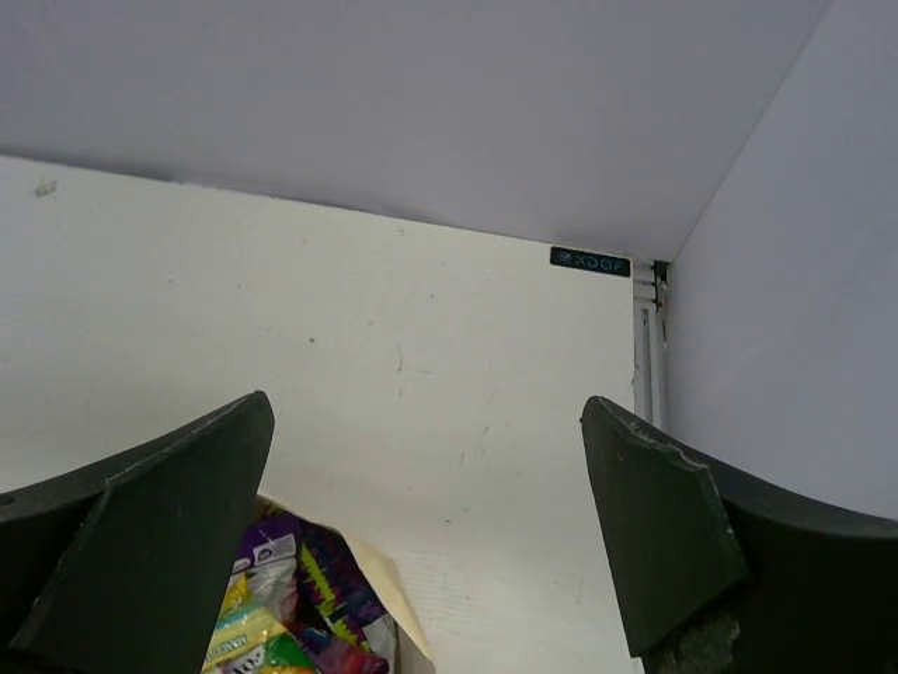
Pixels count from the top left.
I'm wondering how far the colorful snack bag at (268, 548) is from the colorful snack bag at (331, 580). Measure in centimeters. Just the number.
5.3
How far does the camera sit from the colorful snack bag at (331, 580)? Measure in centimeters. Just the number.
39.3
